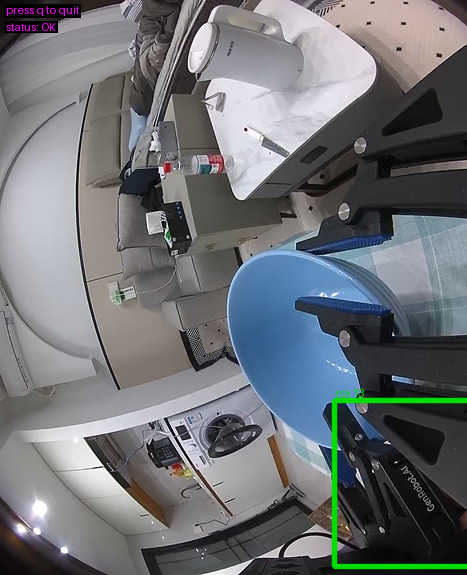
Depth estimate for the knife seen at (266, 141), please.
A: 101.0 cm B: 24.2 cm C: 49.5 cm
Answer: C
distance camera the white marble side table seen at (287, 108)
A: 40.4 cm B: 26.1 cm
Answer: A
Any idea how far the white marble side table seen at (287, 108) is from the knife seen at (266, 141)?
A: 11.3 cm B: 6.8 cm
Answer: A
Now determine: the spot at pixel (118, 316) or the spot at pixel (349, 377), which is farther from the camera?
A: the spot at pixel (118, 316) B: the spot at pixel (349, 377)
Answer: A
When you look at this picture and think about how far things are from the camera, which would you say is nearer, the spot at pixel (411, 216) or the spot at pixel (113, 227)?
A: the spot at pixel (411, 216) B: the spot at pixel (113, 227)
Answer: A
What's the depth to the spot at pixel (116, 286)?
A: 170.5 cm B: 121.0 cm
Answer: A
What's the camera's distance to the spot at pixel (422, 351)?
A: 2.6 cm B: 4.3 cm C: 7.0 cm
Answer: B
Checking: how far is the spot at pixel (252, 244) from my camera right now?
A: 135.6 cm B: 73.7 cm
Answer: A
